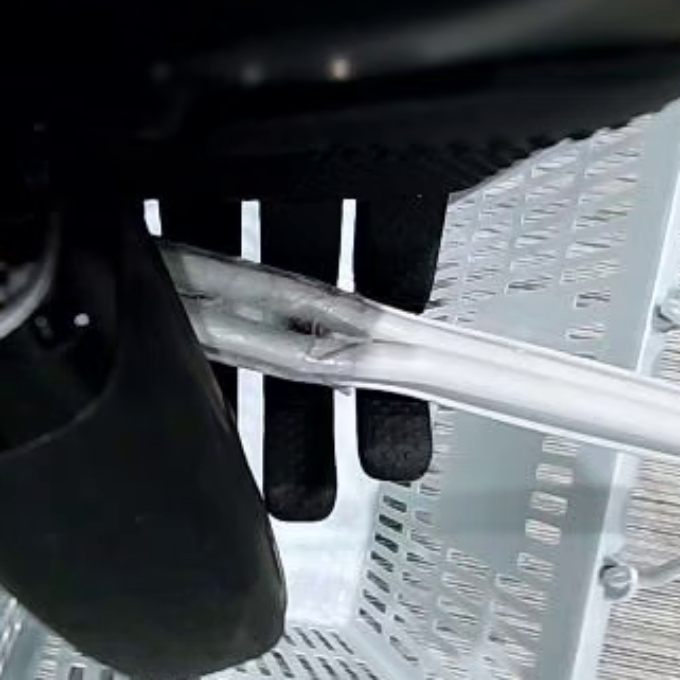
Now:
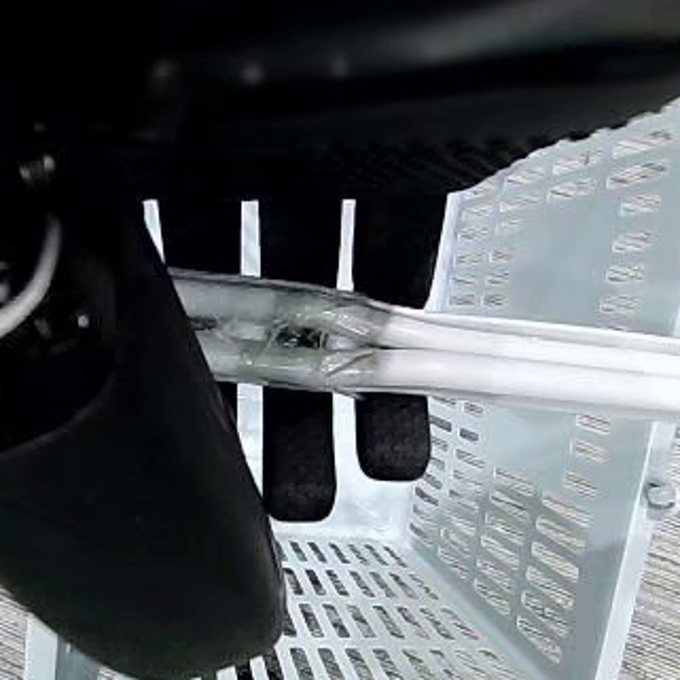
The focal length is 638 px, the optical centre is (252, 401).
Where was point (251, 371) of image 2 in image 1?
moved
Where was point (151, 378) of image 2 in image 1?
on the gripper
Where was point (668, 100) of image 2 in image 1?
on the gripper
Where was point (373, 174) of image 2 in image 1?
on the gripper
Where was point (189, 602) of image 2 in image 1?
on the gripper
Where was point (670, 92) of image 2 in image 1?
on the gripper
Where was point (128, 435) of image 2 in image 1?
on the gripper
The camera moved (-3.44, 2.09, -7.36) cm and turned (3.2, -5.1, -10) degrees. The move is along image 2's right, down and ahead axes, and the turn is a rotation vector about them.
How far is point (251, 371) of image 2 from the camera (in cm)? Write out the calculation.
Same point in image 1: it moved, so can't triangulate
Depth ≈ 10.1 cm
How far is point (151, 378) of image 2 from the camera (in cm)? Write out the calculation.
Same point in image 1: it moves with the camera, so can't triangulate
Depth ≈ 6.1 cm
